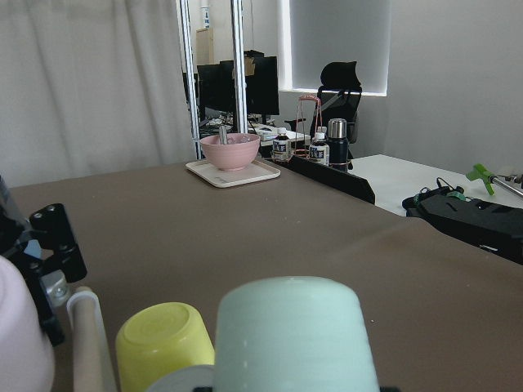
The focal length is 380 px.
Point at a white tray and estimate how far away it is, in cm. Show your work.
Location: (257, 171)
Edge pixels: (195, 173), (279, 174)
Span in the image = √((279 − 195)² + (174 − 173)²) = 84 px
True span ≈ 26.6 cm
Depth = focal length × true span / span in the image = 380 × 26.6 / 84 = 120.3 cm
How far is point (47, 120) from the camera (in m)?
1.629
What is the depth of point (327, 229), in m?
0.766
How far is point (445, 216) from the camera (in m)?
0.754
